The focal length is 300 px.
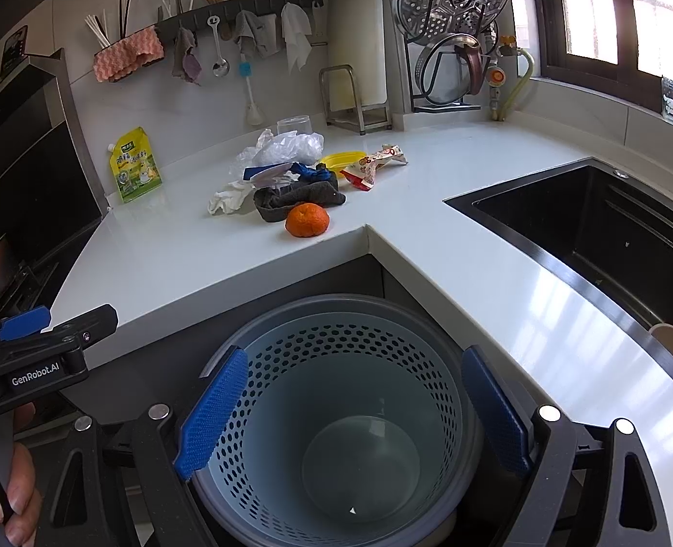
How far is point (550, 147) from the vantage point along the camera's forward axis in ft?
1.460

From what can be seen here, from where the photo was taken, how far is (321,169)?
37.9 centimetres

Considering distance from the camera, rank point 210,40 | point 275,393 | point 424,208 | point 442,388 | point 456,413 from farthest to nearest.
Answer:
point 210,40
point 275,393
point 424,208
point 442,388
point 456,413

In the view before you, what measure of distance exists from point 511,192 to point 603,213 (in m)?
0.283

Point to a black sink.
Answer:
(610, 233)

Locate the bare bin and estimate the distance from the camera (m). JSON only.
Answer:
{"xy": [256, 518], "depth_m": 0.186}

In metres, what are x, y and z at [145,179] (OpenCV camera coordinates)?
(-0.496, -0.242, 0.626)

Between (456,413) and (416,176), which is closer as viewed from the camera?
(456,413)

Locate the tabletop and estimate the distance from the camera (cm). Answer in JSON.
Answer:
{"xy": [418, 198], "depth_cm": 32.8}

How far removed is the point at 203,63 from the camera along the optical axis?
552mm

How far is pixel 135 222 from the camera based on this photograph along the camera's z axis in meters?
0.473

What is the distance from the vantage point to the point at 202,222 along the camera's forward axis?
387 millimetres

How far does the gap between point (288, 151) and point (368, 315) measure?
0.713 feet

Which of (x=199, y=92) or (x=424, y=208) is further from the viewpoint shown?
(x=199, y=92)

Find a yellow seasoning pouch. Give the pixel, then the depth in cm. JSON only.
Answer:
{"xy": [136, 168], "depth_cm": 60.6}

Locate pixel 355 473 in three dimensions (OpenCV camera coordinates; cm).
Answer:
(2.3, 29.4, 36.7)

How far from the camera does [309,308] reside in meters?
0.319

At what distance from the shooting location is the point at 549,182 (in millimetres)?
342

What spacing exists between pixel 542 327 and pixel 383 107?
59.0 cm

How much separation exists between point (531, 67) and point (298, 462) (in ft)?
3.007

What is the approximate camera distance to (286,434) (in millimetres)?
386
